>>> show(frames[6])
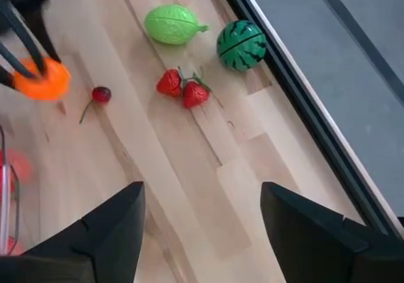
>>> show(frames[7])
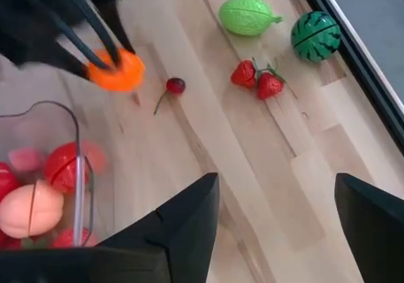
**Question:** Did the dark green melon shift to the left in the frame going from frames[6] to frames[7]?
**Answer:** no

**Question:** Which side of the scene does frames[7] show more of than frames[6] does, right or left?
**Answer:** left

